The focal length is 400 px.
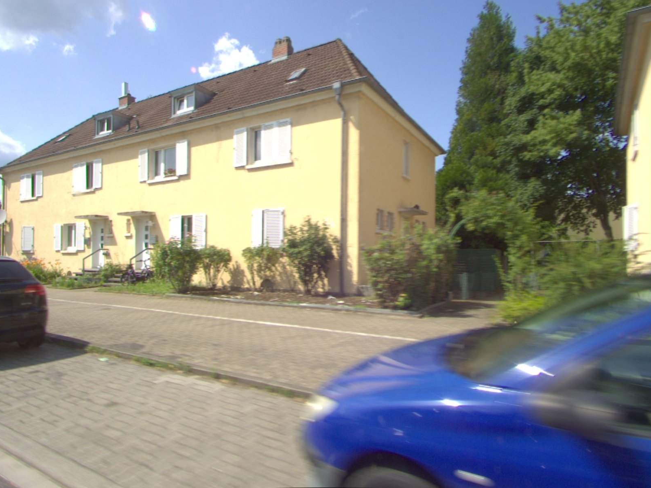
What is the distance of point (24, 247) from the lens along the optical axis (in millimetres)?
22341

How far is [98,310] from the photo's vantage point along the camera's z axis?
953cm

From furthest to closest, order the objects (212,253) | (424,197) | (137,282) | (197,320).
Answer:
1. (424,197)
2. (137,282)
3. (212,253)
4. (197,320)

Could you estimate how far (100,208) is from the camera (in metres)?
19.0

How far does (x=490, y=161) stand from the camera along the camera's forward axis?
20.2 meters

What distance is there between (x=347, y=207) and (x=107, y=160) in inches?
516

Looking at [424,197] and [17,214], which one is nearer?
[424,197]

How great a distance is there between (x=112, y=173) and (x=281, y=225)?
1015 centimetres

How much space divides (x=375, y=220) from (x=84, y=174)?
600 inches

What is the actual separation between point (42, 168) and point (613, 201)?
30813 millimetres

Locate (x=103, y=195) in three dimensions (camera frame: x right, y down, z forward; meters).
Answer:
(-10.45, -2.21, 18.84)

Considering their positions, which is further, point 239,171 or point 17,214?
point 17,214

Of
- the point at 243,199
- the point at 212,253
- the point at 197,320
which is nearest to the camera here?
the point at 197,320

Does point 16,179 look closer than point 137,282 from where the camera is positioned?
No

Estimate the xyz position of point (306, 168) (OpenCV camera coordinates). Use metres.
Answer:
(-0.62, -2.36, 12.97)

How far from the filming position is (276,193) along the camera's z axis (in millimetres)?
13520

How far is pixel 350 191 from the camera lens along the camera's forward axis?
12112 mm

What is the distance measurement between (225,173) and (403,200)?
6751mm

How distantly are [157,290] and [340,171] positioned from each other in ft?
23.5

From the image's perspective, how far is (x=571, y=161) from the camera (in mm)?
17031

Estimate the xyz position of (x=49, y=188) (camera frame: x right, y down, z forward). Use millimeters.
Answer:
(-14858, -2904, 21516)

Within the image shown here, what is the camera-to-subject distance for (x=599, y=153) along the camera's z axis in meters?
18.2

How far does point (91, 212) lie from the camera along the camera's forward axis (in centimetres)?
1939
